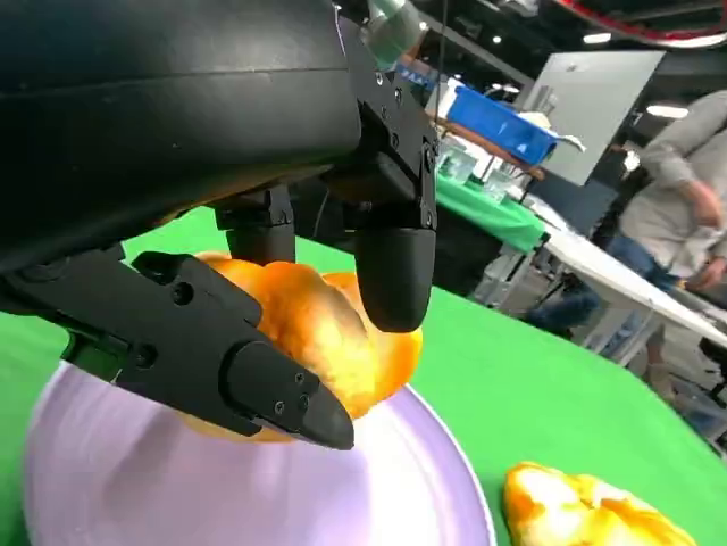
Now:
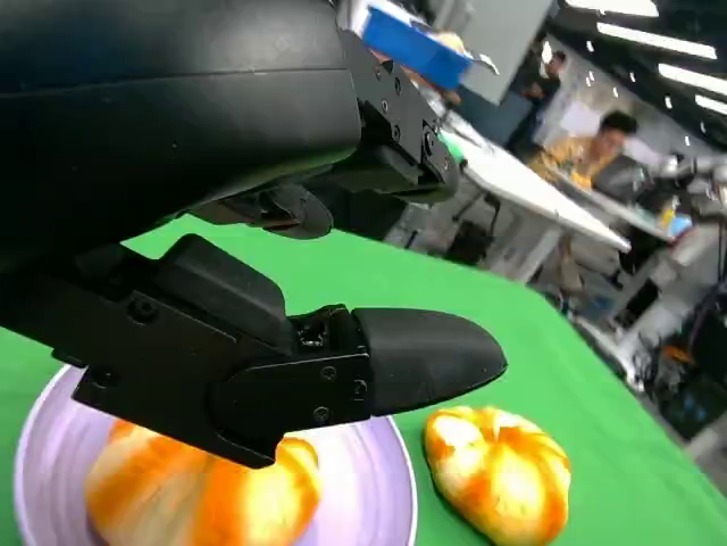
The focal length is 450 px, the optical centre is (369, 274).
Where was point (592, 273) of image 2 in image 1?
[686, 384]
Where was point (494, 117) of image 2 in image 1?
[580, 204]
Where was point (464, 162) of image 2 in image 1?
[545, 236]
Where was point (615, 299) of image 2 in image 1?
[718, 417]
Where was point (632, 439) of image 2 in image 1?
out of view
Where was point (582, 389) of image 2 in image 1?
[700, 486]
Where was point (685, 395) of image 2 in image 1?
out of view
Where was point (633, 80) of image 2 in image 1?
out of view
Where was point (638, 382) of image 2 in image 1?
out of view
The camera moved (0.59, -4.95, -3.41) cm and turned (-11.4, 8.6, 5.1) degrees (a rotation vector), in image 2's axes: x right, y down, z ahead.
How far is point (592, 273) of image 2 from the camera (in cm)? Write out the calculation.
Same point in image 1: (686, 384)
Lens distortion: small
Corrected for the turn = (686, 384) rotated by (11.4, -8.6, -5.1) degrees = (592, 264)
Disparity in y = 264 - 273 = -9 px, too small to triangulate
Depth ≈ 311.9 cm
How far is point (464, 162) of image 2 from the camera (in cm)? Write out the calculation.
Same point in image 1: (545, 236)
Lens distortion: small
Corrected for the turn = (545, 236) rotated by (11.4, -8.6, -5.1) degrees = (468, 134)
Disparity in y = 134 - 162 = -28 px
Pixels from centre = 134 - 274 = -140 px
Depth = (focal length × move down - pixels from centre × move ahead) / disparity = (450 × (-4.95) - (-140) × (-3.41)) / (-28) = (-2227.5 - 477.4) / (-28) = -2704.9 / (-28) = 96.6 cm
